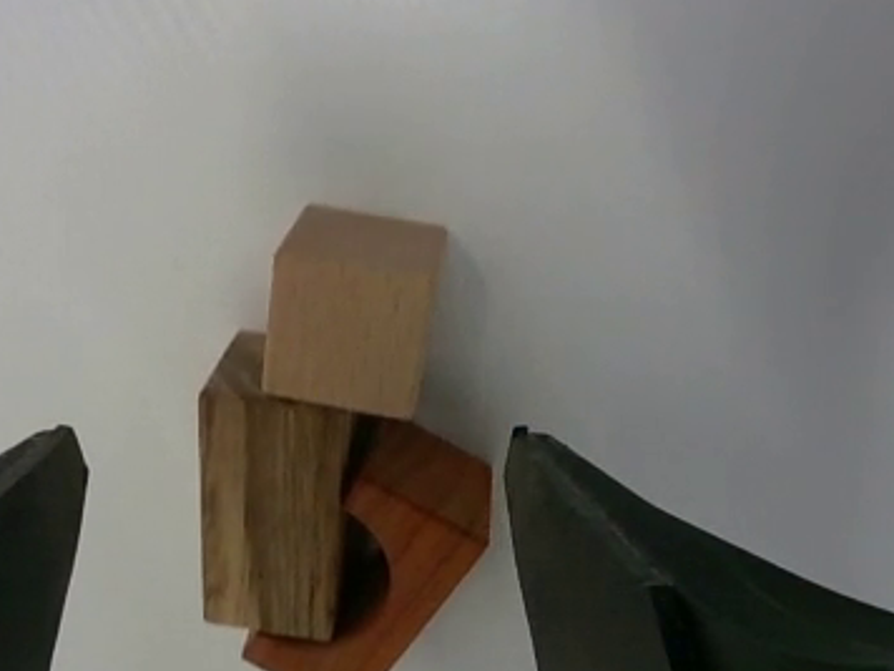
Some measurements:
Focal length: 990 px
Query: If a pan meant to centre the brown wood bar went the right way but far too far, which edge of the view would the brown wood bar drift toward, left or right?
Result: right
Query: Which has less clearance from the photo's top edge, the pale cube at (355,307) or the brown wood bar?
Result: the pale cube
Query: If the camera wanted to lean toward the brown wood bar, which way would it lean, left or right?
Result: left
